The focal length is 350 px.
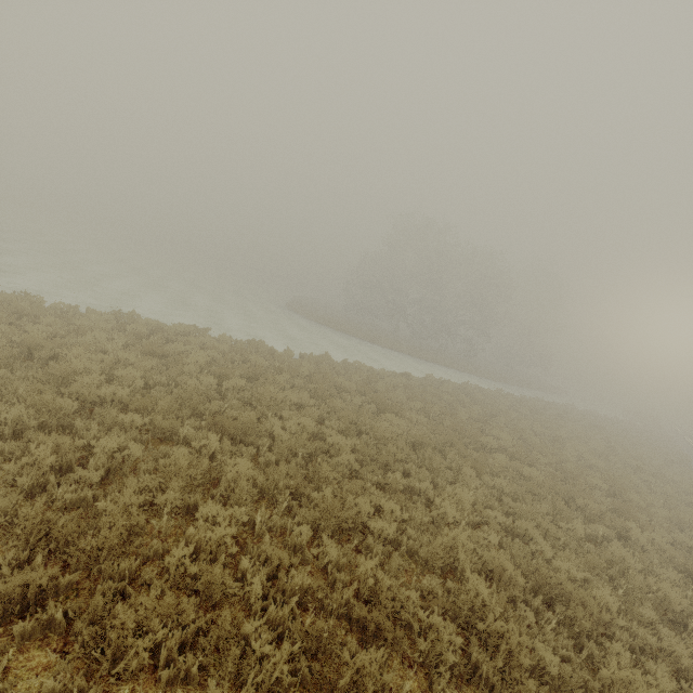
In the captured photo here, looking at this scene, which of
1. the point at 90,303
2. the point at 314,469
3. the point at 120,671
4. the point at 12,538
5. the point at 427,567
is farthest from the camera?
the point at 90,303

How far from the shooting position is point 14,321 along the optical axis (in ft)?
31.3

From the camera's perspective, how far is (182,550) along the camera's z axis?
14.6 feet

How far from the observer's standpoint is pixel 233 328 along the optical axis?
70.0 feet

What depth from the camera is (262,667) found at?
348 cm

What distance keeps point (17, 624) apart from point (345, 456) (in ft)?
18.2

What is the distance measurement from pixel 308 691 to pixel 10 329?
10208 millimetres

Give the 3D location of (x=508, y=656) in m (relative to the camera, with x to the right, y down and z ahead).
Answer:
(2.04, 3.92, 4.38)

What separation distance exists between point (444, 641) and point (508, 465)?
8412 mm

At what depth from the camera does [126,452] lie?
18.9 feet

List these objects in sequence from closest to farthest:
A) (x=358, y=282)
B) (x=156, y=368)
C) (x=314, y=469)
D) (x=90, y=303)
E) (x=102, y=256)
(x=314, y=469)
(x=156, y=368)
(x=90, y=303)
(x=102, y=256)
(x=358, y=282)

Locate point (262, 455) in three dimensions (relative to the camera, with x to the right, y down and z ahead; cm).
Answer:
(-187, 243, 773)

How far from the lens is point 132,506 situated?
4586 mm

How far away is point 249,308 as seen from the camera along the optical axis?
31.3 m

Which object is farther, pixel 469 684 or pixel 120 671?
pixel 469 684

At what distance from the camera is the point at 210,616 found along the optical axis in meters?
3.86

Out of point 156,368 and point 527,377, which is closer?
point 156,368

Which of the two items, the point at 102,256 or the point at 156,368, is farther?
the point at 102,256

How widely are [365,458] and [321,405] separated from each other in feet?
11.4

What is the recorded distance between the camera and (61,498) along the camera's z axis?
15.5ft
